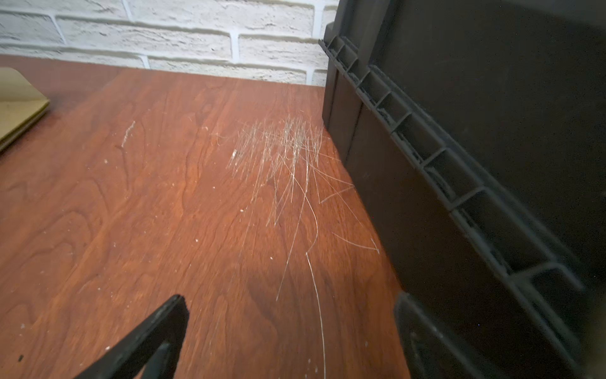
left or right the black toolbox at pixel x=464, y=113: right
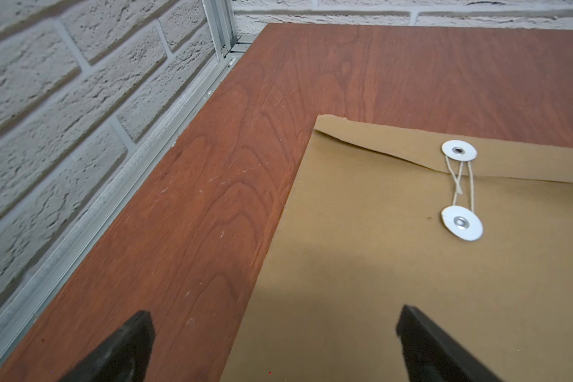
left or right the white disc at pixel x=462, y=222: right
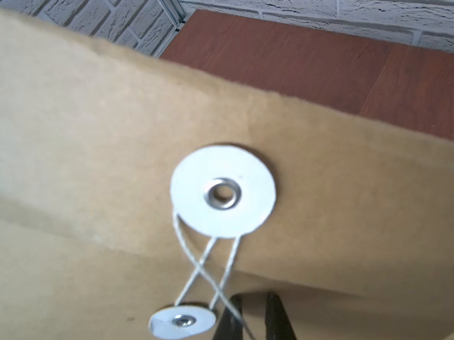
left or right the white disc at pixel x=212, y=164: left
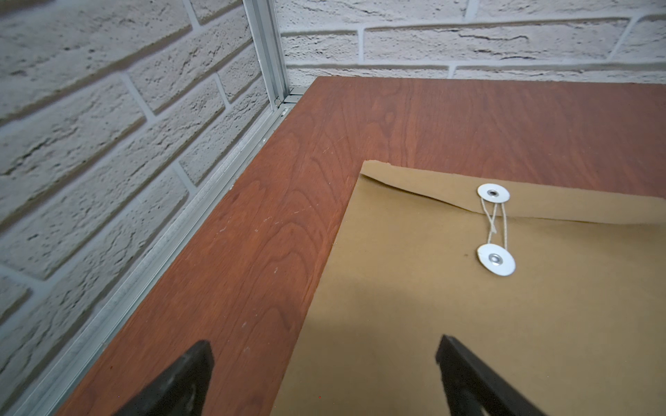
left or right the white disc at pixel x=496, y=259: right
